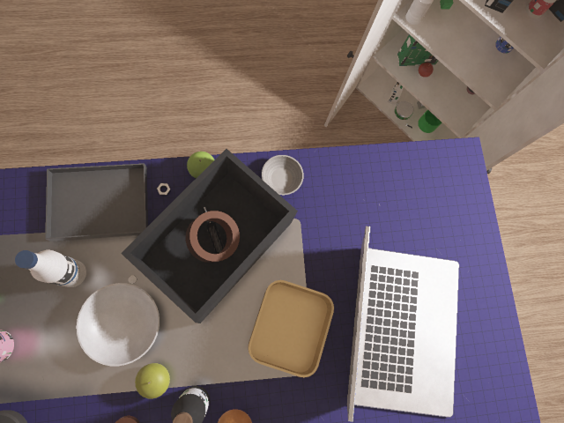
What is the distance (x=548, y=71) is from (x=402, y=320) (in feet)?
2.954

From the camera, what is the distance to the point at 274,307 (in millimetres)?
1022

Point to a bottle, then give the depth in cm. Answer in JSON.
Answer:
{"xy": [52, 267], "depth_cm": 84.6}

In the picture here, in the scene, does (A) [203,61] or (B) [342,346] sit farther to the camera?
(A) [203,61]

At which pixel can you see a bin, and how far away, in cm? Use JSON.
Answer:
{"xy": [291, 329], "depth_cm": 101.4}

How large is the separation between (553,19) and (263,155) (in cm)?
105.3

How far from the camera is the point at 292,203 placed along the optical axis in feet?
3.562

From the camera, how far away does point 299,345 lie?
1008 mm

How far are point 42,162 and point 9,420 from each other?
1.366m

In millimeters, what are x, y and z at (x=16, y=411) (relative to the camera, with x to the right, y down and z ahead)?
(-533, 401, 931)

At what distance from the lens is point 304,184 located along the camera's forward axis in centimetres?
109.9

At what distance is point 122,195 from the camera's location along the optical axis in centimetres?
105.0

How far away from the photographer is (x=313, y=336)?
1.015 metres

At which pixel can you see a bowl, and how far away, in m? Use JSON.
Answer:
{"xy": [117, 324], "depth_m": 0.983}

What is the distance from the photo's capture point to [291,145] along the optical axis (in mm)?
2128

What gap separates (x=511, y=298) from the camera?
108.0cm

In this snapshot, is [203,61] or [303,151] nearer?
[303,151]

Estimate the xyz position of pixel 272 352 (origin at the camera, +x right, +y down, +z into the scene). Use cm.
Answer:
(-2.0, 30.3, 100.0)

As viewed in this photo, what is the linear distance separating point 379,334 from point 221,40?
169.6 cm
